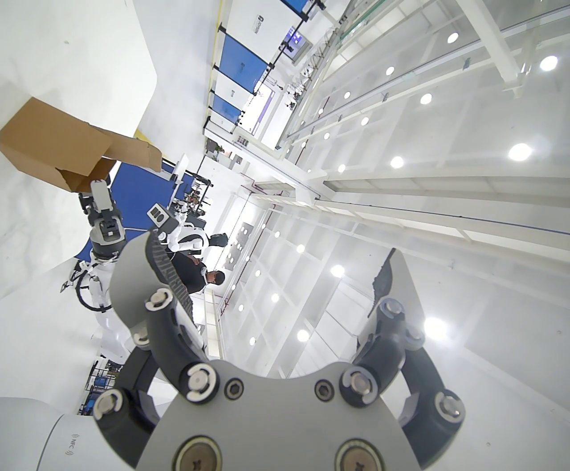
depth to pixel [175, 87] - 286 centimetres
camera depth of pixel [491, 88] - 302 centimetres
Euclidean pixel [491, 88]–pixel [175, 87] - 485 centimetres
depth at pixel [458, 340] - 333 centimetres
